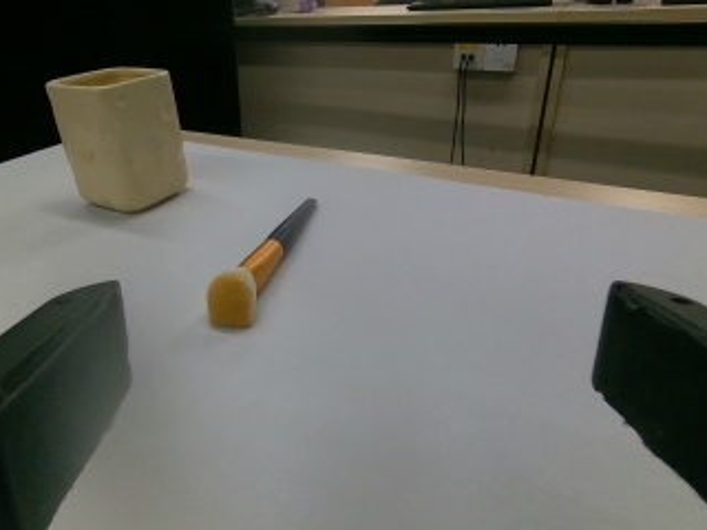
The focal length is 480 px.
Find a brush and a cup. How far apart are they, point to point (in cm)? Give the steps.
Brush: at (237, 283), depth ≈ 26.9 cm
Cup: at (113, 111), depth ≈ 37.2 cm
Offset across the image ≈ 17.2 cm
Depth offset = 37.2 − 26.9 = 10.3 cm
Straight-line distance = √(offset across the image² + depth offset²) = √(17.2² + 10.3²) = 20.0 cm
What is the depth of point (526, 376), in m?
0.227
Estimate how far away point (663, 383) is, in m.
0.069
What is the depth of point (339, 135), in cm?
166.3
